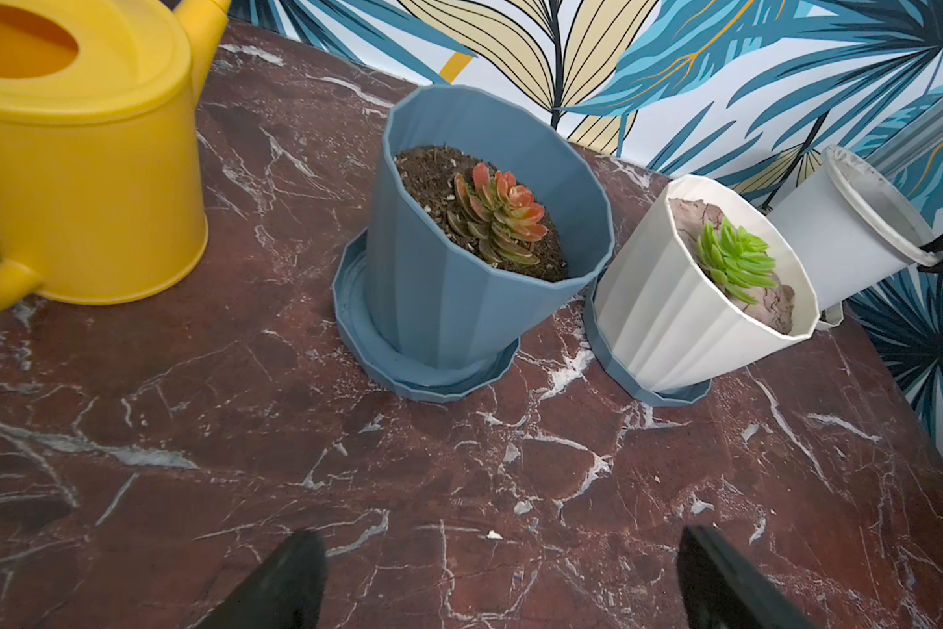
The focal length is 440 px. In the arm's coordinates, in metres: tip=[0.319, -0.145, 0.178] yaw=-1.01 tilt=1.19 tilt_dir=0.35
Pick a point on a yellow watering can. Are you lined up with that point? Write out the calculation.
Yellow watering can: at (6, 86)
Spot straight below the gripper: (341, 613)
Error right in the picture ≈ -0.163 m
Error up in the picture ≈ 0.126 m
Picture right, in the arm's axes = (cos(yaw), sin(yaw)) = (cos(-1.01), sin(-1.01)) = (0.532, -0.847)
Picture up, in the arm's axes = (-sin(yaw), cos(yaw)) = (0.847, 0.532)
Move = error right × picture right + error up × picture up = -0.163 × (0.532, -0.847) + 0.126 × (0.847, 0.532) = (0.020, 0.205) m
New position = tip + move = (0.319, -0.145) + (0.020, 0.205) = (0.339, 0.060) m
Distance to move = √(0.020² + 0.205²) = 0.206 m
Lined up (within 0.02 m)? 0.206 ≥ 0.02, so no
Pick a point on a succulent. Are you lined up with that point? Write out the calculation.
Succulent: at (499, 214)
Spot straight below the gripper: (341, 613)
Error right in the picture ≈ 0.028 m
Error up in the picture ≈ 0.168 m
Picture right, in the arm's axes = (cos(yaw), sin(yaw)) = (cos(-1.01), sin(-1.01)) = (0.532, -0.847)
Picture up, in the arm's axes = (-sin(yaw), cos(yaw)) = (0.847, 0.532)
Move = error right × picture right + error up × picture up = 0.028 × (0.532, -0.847) + 0.168 × (0.847, 0.532) = (0.157, 0.066) m
New position = tip + move = (0.319, -0.145) + (0.157, 0.066) = (0.476, -0.079) m
Distance to move = √(0.157² + 0.066²) = 0.170 m
Lined up (within 0.02 m)? 0.170 ≥ 0.02, so no
